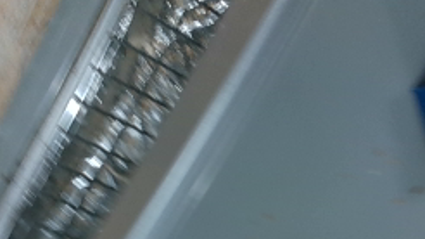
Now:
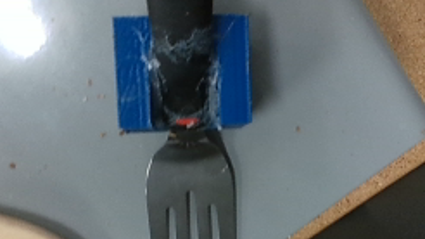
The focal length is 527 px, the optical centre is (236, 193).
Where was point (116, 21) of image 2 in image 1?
out of view
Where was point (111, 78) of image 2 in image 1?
[396, 135]
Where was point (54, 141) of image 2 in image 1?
[346, 229]
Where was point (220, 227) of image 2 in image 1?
out of view
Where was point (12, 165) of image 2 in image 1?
out of view
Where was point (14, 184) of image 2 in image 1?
out of view
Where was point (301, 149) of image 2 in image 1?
out of view
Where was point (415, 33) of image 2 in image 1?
out of view
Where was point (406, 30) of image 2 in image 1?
out of view
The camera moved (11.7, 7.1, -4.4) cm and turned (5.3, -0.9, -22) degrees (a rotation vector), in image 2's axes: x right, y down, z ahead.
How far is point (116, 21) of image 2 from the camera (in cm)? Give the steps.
Same point in image 1: out of view, so can't triangulate
Depth ≈ 19.3 cm
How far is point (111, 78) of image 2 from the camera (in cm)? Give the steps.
Same point in image 1: (396, 135)
Lens distortion: small
With the camera's turn undone = (396, 135) rotated by (-5.3, 0.9, 22) degrees = (406, 249)
Shift in x = 406 - 111 = 295 px
Pixels from centre = 406 - 236 = 170 px
Depth = (focal length · move right - pixels from centre · move ahead) / shift = (527 · 11.7 - 170 · (-4.4)) / 295 = (6165.9 - (-748)) / 295 = 6913.9 / 295 = 23.4 cm
